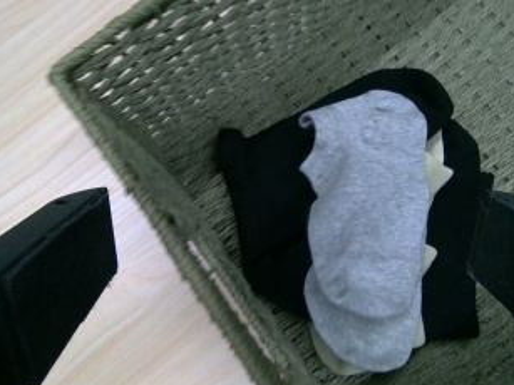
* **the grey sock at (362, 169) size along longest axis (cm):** 15.6
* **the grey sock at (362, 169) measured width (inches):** 2.7
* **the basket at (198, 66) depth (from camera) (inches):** 8.6
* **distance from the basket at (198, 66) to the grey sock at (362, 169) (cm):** 11.6
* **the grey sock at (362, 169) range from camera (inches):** 8.1
